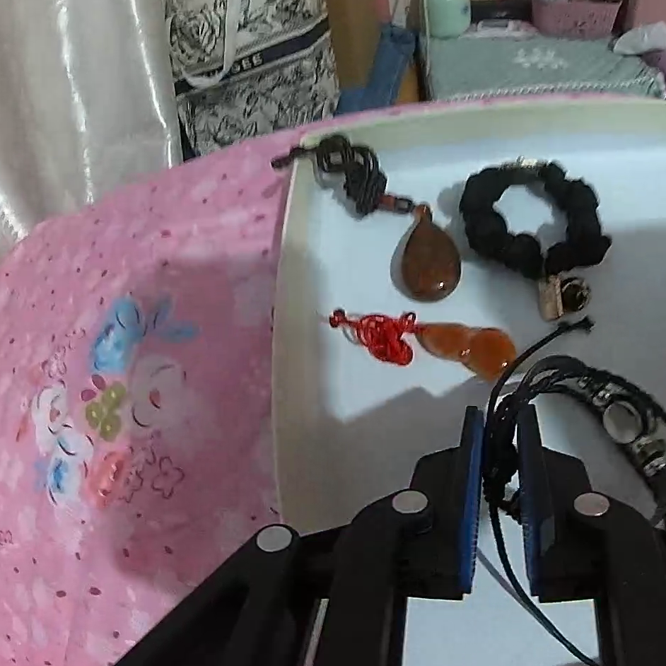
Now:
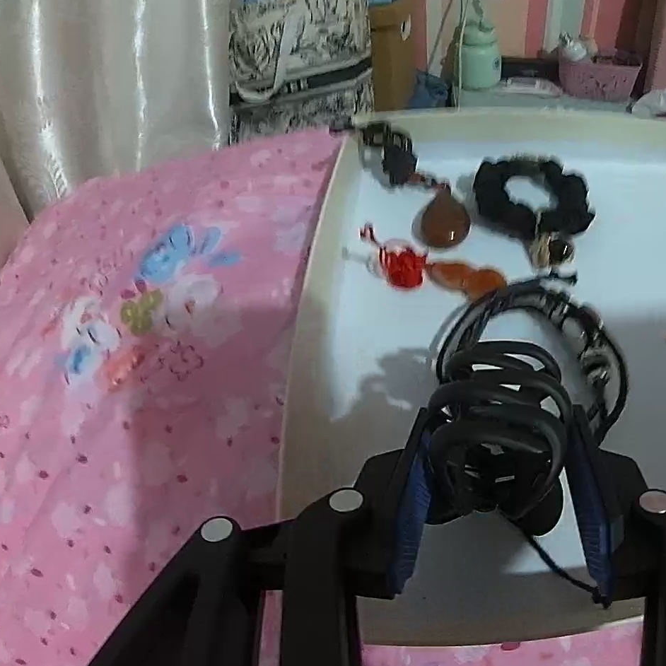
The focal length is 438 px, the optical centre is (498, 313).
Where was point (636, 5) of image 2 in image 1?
out of view
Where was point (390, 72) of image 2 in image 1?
[350, 31]
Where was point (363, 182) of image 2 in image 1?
[324, 211]
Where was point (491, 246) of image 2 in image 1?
[490, 290]
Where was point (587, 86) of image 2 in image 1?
[564, 25]
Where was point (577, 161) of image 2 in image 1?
[579, 157]
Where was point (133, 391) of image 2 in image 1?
[121, 515]
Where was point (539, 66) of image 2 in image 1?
[511, 7]
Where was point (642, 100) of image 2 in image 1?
[624, 38]
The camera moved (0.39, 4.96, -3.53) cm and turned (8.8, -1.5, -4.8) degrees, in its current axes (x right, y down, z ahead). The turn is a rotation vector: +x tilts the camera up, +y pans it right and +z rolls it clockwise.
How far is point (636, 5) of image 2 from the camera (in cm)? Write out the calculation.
Match in image 1: out of view, so can't triangulate
Estimated depth ≈ 84.5 cm
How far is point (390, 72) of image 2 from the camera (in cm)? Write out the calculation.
Match in image 1: (350, 31)
Lens distortion: too large to triangulate
Estimated depth ≈ 72.4 cm
